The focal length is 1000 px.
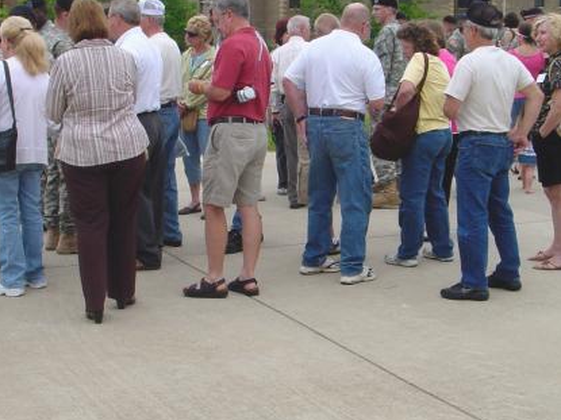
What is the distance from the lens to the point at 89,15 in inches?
245

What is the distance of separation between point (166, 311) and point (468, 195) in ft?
7.10

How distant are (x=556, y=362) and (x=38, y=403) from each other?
9.03 ft

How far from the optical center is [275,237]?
9.01m

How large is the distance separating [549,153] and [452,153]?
1554 millimetres

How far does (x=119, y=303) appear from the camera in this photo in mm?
6556

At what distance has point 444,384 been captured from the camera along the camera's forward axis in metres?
5.13

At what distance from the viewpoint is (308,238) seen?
7.60 meters

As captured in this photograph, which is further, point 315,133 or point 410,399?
point 315,133

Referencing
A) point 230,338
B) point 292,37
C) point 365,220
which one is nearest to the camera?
point 230,338

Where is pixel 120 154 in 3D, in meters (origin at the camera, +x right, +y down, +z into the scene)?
(-1.00, -0.35, 6.20)

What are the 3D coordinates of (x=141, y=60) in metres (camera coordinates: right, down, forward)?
(-1.06, -1.14, 7.51)

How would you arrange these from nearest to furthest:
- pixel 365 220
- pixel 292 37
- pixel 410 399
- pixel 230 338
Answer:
pixel 410 399 < pixel 230 338 < pixel 365 220 < pixel 292 37

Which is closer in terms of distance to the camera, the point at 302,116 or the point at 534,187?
the point at 302,116

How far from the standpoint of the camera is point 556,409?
15.7 ft

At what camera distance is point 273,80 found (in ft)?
34.1

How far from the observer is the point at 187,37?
9.41 m

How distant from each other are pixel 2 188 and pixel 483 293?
338cm

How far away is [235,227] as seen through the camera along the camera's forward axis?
8.63 meters

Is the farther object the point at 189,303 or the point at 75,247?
the point at 75,247

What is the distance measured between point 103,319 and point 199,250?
2.27 meters

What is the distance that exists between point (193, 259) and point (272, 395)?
3.27 metres

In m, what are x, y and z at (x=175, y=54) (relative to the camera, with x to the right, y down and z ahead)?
(-0.90, -1.33, 8.47)
